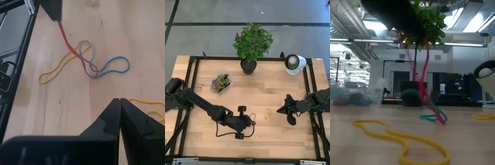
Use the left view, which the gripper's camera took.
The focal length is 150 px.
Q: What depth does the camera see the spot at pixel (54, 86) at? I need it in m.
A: 0.330 m
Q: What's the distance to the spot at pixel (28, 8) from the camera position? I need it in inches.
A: 22.4 in
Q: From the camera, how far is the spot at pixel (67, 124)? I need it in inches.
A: 10.6 in
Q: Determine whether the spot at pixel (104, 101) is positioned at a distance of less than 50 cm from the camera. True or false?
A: true
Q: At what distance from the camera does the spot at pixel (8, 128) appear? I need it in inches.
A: 12.6 in
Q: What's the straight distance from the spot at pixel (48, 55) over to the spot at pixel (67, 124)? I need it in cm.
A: 20.0 cm
